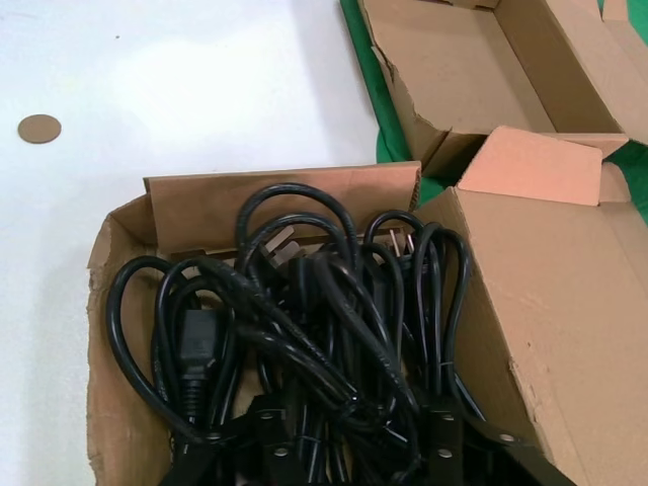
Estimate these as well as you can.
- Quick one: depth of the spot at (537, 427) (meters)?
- The spot at (537, 427) sits about 0.229m away.
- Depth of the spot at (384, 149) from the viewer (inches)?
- The camera is 13.4in from the spot at (384, 149).
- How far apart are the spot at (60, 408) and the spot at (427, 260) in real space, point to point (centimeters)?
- Looks like 22.8cm.
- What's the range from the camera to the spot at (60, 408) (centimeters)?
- Its depth is about 21.4cm.
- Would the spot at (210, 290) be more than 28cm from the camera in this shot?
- nope
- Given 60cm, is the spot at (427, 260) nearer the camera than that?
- yep
